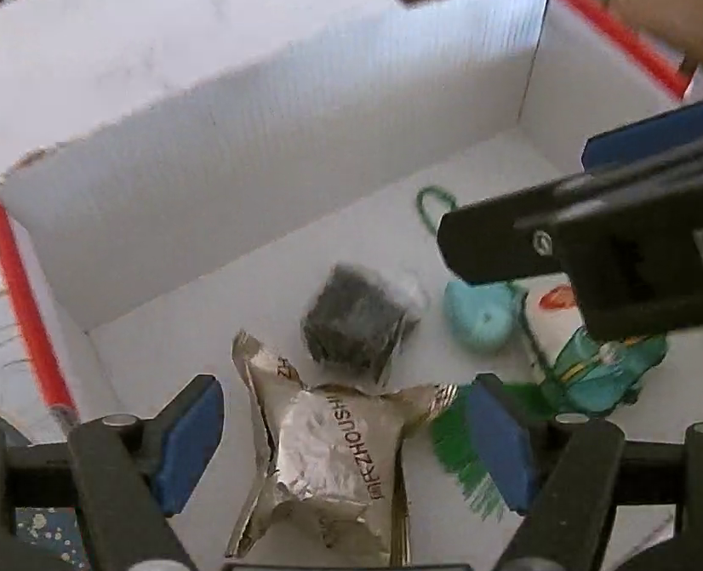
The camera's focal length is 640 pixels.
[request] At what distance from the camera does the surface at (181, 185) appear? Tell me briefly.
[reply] Roughly 0.263 m from the viewpoint.
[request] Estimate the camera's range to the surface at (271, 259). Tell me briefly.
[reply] 0.320 m from the camera.
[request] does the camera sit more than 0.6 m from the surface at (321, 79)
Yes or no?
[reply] No.
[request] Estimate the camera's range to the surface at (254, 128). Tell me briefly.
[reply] Estimated at 0.264 m.
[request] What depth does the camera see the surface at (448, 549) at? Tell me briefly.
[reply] 0.247 m from the camera.
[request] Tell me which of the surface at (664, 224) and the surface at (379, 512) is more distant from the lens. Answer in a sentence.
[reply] The surface at (379, 512) is further away.
